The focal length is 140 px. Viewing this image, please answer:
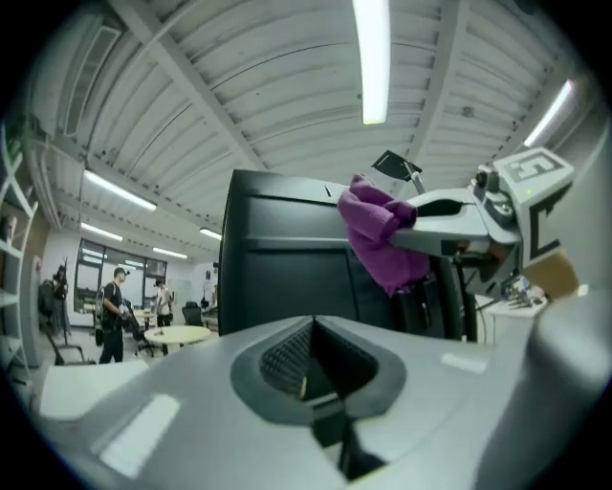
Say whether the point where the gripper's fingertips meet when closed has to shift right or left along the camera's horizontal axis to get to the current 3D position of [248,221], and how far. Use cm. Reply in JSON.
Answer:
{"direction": "left", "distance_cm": 14.2}

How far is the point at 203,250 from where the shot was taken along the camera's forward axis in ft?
13.21

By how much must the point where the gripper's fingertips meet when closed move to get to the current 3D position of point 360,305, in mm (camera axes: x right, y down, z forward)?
(109, 90, 196)

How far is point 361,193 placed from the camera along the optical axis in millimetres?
155

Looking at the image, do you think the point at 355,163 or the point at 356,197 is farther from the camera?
the point at 355,163

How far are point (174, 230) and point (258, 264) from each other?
4091mm

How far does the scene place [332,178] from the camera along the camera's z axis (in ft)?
6.72

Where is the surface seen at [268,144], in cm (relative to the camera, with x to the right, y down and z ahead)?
(-45.8, -111.1, 141.6)

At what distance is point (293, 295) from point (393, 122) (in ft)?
6.26

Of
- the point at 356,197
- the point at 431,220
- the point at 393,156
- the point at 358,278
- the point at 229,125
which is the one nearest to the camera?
the point at 431,220

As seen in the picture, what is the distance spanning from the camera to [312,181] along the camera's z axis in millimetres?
437

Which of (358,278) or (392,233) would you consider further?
(358,278)

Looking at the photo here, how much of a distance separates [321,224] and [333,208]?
0.234 ft

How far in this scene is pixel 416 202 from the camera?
15.5 cm

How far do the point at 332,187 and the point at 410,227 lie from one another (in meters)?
0.37

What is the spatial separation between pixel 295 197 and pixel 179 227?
382.6 cm

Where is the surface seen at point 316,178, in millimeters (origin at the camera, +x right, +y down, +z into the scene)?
(120, -959, 2025)

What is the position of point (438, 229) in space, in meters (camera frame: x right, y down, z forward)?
(0.116, -0.013, 0.103)

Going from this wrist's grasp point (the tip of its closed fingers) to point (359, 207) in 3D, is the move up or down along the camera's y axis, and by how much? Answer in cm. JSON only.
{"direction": "up", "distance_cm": 9.1}

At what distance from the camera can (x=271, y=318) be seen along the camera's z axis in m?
0.25

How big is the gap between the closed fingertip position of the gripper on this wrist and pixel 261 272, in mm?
193

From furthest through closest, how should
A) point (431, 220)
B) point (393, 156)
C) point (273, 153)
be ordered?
point (273, 153), point (393, 156), point (431, 220)

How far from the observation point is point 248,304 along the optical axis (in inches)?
9.68

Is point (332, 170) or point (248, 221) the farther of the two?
point (332, 170)

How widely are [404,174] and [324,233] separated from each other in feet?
1.88

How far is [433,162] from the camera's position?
63.77 inches

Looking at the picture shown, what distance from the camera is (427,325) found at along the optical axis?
1.015ft
